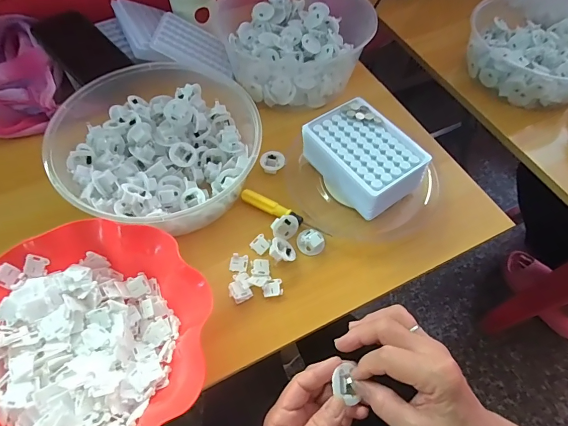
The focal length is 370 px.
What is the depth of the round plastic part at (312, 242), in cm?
42.4
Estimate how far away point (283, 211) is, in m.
0.438
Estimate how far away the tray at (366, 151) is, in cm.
46.0
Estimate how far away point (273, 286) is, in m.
0.396
